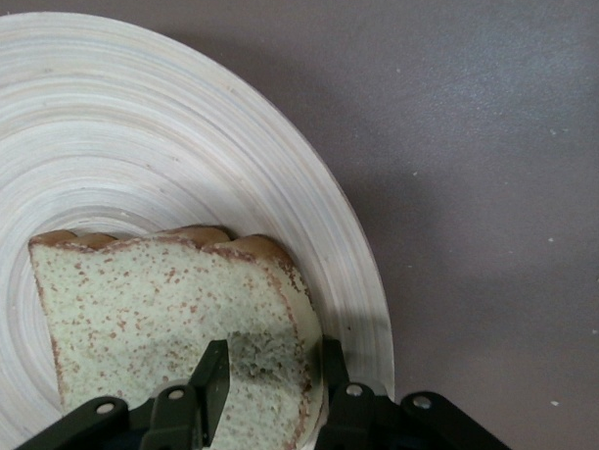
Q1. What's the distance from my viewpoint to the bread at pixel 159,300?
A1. 0.166 metres

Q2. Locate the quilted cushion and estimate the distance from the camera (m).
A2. I can't find the quilted cushion in this picture.

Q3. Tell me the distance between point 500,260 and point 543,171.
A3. 0.043 metres

